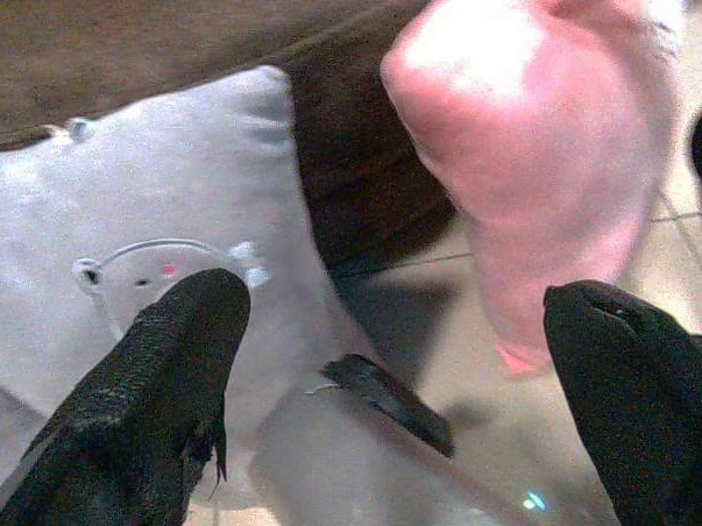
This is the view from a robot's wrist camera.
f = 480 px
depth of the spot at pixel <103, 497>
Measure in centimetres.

Roughly 5.7 cm.

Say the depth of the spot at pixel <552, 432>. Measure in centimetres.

The depth is 49.5 cm.

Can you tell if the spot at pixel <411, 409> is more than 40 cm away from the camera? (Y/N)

N

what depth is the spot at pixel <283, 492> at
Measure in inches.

I'd estimate 7.1 in.

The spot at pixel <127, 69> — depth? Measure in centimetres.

25.8 cm, roughly.

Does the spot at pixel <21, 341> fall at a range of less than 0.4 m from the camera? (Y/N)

Y

